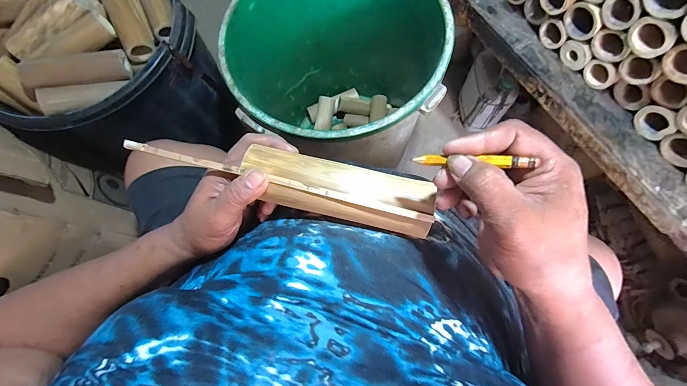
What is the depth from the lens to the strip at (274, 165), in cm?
29.0
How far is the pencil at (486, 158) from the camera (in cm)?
22.4
